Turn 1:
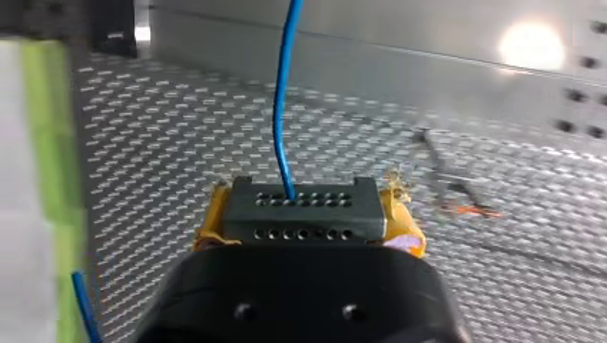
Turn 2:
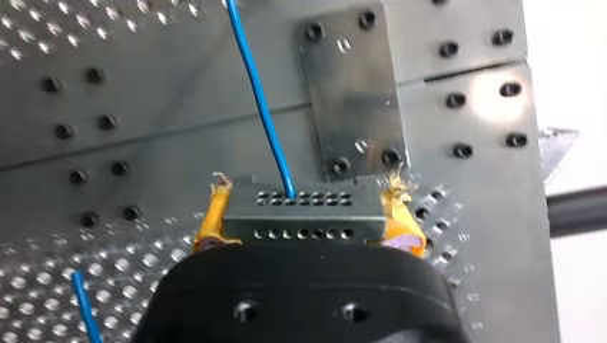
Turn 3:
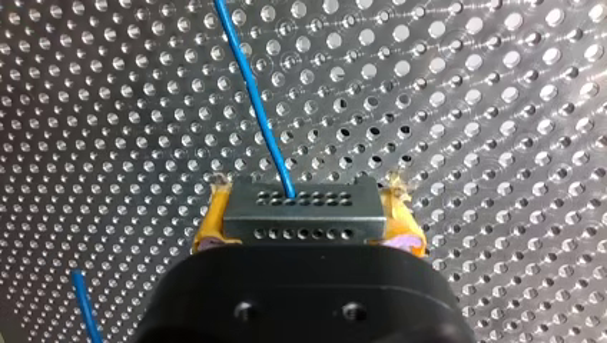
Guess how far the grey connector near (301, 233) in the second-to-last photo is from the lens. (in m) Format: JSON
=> {"estimate_m": 0.115}
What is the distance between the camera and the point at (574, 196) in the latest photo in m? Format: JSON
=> {"estimate_m": 0.263}
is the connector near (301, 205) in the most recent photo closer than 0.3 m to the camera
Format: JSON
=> {"estimate": true}
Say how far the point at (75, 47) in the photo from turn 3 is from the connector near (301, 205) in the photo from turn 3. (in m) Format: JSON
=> {"estimate_m": 0.275}
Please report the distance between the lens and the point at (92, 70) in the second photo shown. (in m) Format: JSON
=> {"estimate_m": 0.270}
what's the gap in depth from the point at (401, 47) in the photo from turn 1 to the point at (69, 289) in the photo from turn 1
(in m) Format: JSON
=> {"estimate_m": 0.167}
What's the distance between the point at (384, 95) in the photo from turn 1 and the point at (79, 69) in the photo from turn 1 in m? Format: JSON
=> {"estimate_m": 0.311}
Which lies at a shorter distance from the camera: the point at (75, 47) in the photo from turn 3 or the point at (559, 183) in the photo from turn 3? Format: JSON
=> {"estimate": "point at (559, 183) in the photo from turn 3"}
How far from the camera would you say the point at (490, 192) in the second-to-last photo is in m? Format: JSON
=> {"estimate_m": 0.259}
